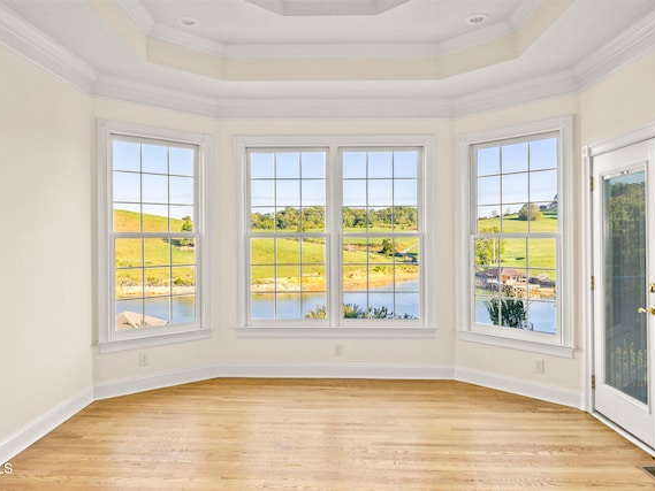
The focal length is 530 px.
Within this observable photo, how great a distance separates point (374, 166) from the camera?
520 centimetres

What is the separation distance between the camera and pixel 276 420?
3958mm

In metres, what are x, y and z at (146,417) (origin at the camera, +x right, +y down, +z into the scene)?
(-1.38, 1.32, 4.01)

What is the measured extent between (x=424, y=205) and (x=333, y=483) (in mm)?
2946

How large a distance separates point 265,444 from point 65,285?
192 cm

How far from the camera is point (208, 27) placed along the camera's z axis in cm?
411

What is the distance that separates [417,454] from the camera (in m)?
3.35

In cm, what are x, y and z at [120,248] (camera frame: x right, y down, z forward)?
(-182, 3, 460)

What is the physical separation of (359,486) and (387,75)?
326 centimetres

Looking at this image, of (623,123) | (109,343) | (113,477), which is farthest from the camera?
(109,343)

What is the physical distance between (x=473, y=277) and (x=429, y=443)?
1.96 metres

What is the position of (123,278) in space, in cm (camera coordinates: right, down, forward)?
(-180, 29, 462)

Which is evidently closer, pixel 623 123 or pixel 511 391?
pixel 623 123

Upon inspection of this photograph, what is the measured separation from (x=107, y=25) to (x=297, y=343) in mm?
3197

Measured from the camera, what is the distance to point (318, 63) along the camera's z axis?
14.8ft

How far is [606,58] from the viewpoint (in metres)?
3.83

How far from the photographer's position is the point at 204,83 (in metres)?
4.58

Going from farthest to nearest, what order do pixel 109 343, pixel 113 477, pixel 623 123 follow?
pixel 109 343 → pixel 623 123 → pixel 113 477

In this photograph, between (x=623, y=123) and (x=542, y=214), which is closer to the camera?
(x=623, y=123)

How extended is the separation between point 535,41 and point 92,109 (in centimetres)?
351

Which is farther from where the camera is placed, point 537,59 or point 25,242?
point 537,59

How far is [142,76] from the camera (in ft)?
14.4

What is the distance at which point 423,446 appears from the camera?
137 inches
